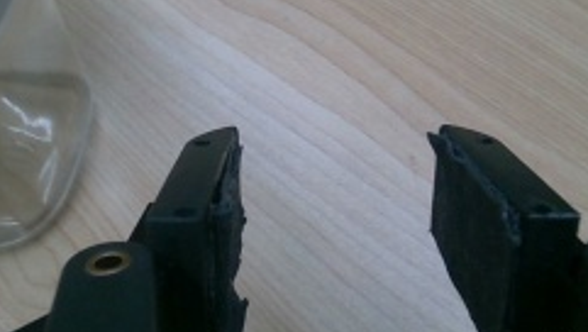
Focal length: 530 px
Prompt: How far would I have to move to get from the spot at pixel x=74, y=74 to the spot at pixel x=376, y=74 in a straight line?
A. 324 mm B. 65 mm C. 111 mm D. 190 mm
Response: C.

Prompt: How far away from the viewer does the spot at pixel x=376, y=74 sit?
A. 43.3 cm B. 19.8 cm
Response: B.

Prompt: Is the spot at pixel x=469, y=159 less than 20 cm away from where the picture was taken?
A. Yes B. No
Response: A.

